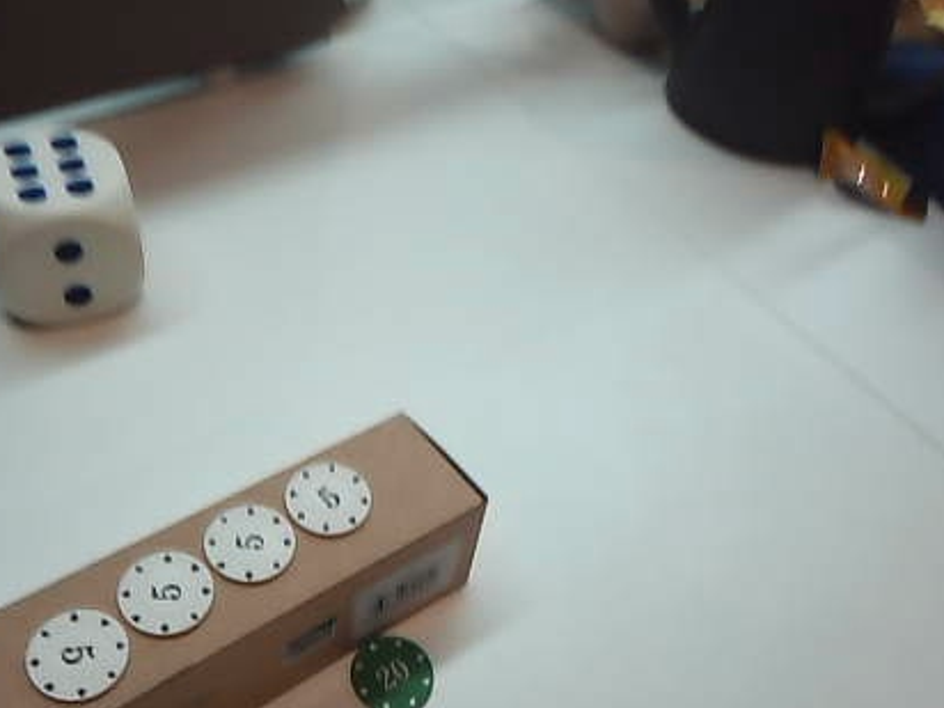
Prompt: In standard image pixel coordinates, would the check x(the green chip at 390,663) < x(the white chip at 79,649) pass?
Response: No.

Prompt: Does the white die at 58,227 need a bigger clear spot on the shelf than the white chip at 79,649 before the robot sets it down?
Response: Yes.

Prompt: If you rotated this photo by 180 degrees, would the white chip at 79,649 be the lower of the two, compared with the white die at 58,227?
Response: No.

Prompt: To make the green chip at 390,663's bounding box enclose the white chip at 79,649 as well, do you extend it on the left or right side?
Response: Left.

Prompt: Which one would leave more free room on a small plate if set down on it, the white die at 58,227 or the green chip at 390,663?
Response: The green chip.

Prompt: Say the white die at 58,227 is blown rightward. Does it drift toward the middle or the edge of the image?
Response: The middle.

